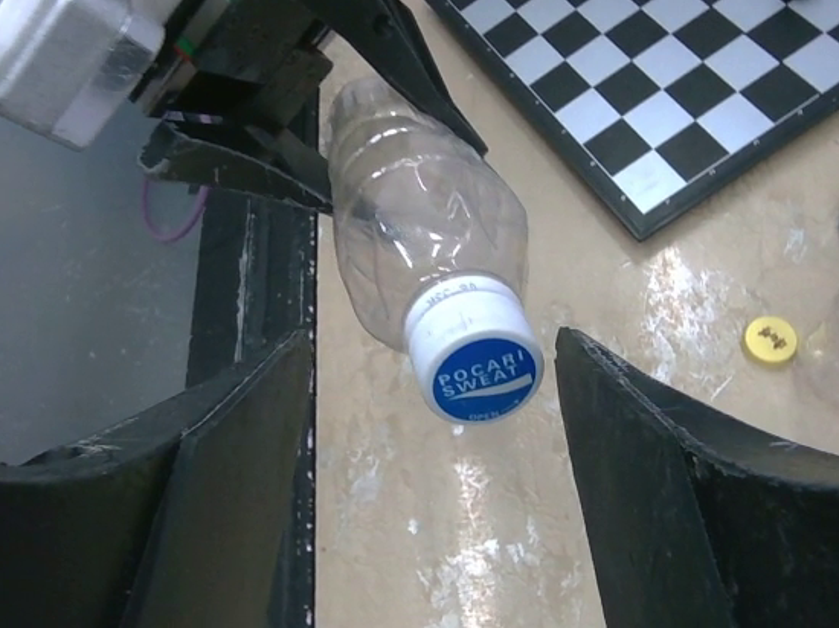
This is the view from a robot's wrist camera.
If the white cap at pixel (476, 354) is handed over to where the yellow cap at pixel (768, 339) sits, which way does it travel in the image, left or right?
right

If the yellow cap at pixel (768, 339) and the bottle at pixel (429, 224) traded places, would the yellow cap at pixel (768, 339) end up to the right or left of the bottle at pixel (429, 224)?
left

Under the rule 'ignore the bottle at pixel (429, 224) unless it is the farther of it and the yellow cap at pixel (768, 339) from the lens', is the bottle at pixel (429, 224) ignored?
yes

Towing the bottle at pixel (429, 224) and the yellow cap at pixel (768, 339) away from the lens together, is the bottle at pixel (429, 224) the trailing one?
yes

